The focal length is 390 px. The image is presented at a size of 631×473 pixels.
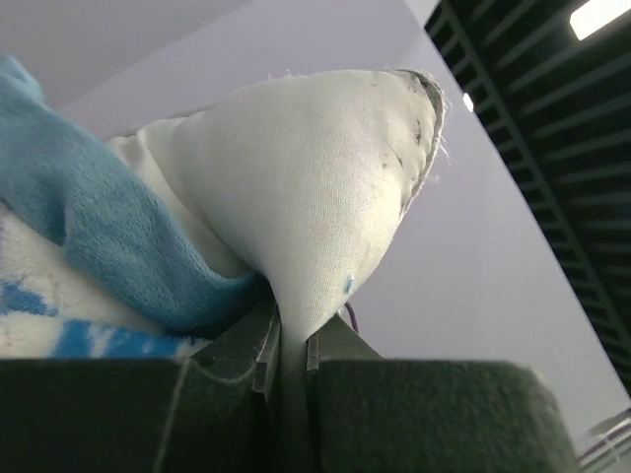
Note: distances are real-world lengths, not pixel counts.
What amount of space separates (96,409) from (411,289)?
0.69 metres

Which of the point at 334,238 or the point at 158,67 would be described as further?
the point at 158,67

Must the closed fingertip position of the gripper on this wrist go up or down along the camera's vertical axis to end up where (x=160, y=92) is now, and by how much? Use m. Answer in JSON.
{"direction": "up", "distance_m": 0.279}

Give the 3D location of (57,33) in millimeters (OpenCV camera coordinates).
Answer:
(-383, -306, 561)

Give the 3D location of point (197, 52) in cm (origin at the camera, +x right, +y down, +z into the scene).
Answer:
(-20.9, -32.5, 66.0)

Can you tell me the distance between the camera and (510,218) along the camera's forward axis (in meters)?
0.71

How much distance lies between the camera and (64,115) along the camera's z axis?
25.98 inches

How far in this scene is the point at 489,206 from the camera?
708 millimetres

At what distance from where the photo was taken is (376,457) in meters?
0.03

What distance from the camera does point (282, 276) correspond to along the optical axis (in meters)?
0.11

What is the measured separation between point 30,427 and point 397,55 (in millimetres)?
757

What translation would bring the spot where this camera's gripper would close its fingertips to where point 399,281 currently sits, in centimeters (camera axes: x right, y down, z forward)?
(15.1, 5.3, 53.9)

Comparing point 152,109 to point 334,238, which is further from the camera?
point 152,109

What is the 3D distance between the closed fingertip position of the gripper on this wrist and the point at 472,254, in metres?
0.62

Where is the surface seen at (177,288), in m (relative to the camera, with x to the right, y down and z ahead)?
(-0.048, 0.016, 0.131)

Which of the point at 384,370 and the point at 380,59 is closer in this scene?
the point at 384,370

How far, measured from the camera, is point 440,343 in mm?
695

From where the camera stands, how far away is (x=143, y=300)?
128mm

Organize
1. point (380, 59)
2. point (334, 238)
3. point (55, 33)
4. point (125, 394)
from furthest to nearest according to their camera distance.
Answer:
1. point (380, 59)
2. point (55, 33)
3. point (334, 238)
4. point (125, 394)

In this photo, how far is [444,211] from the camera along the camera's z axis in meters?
0.70

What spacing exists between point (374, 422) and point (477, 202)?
2.423 ft

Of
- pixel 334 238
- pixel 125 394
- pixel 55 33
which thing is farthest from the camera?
pixel 55 33

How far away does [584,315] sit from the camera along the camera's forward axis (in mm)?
734

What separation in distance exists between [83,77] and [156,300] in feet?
2.28

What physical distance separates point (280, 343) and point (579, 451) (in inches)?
35.63

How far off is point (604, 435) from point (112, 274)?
0.95 m

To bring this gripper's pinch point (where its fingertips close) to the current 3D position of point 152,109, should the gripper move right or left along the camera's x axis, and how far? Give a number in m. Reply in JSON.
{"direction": "left", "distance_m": 0.285}
